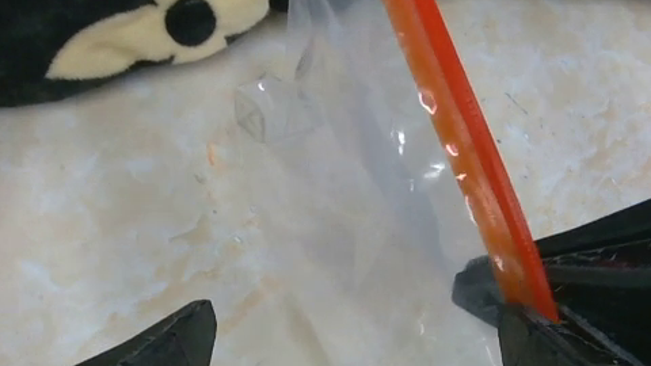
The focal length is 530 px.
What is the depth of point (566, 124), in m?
0.432
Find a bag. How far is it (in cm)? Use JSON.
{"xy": [361, 220], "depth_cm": 35.3}
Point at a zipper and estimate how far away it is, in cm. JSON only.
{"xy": [441, 98], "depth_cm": 13.6}
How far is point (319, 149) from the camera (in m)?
0.360
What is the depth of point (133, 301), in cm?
32.0
